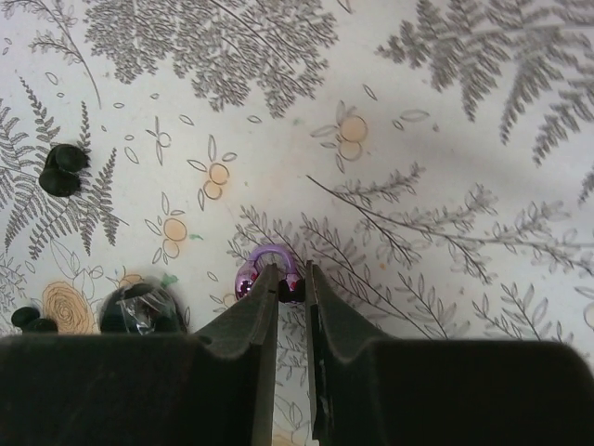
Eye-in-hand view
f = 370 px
Need depth of pixel x=548, y=47 from the camera. Use cm.
11.2 cm
Who is nearer to the camera, pixel x=476, y=394 or pixel x=199, y=181?
pixel x=476, y=394
Pixel x=66, y=146 or pixel x=541, y=210, farther from camera?
pixel x=66, y=146
Which of pixel x=210, y=59 and pixel x=536, y=37 is at the front, depth-wise?
pixel x=536, y=37
What is the distance between pixel x=541, y=210 and pixel x=199, y=181, measured point to point? Use cm.
13.3 cm
